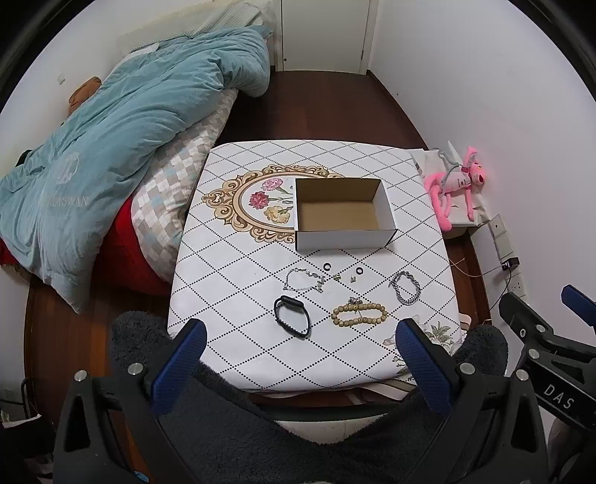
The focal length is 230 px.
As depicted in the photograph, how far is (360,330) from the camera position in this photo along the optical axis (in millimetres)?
360

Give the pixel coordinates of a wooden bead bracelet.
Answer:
(359, 314)

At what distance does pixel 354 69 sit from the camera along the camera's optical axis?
1714 mm

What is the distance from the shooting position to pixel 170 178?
0.467 m

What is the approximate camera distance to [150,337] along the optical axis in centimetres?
28.1

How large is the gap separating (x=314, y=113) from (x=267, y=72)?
1.443ft

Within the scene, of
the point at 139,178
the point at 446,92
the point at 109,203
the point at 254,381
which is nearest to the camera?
the point at 254,381

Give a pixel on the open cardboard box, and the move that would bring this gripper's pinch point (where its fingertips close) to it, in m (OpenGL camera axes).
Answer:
(344, 214), offset (0.090, 0.114, -0.325)

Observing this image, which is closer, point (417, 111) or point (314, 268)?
point (314, 268)

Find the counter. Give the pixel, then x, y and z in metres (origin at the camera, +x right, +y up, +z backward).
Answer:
(231, 231), at (-0.136, 0.043, -0.438)

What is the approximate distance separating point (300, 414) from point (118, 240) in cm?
53.4

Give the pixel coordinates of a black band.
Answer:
[292,317]

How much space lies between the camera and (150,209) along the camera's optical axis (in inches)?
16.62

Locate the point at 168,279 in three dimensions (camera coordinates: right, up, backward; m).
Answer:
(-0.338, -0.067, -0.517)

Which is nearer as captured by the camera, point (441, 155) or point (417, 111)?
point (441, 155)

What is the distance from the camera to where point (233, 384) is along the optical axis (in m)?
0.319

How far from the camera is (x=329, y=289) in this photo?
1.281 feet

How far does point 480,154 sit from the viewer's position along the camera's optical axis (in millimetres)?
688

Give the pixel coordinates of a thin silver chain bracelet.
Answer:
[304,279]

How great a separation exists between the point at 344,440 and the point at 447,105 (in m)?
1.392

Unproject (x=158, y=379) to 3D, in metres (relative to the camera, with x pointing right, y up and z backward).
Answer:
(-0.050, -0.045, -0.060)

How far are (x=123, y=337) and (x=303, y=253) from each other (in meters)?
0.355

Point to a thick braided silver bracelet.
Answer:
(405,287)
